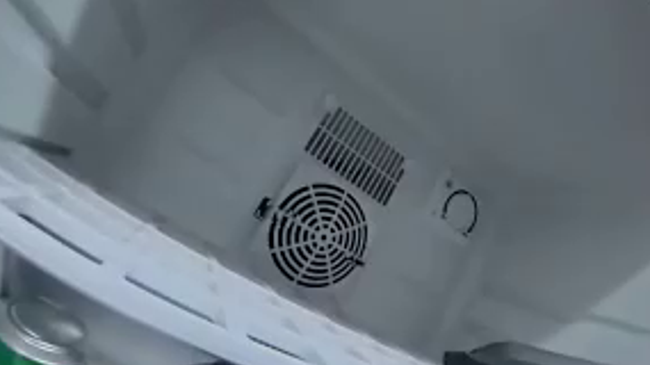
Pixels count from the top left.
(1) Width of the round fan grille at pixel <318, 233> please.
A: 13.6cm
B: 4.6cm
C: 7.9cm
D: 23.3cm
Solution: C
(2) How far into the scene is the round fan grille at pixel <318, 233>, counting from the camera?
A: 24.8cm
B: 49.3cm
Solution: A
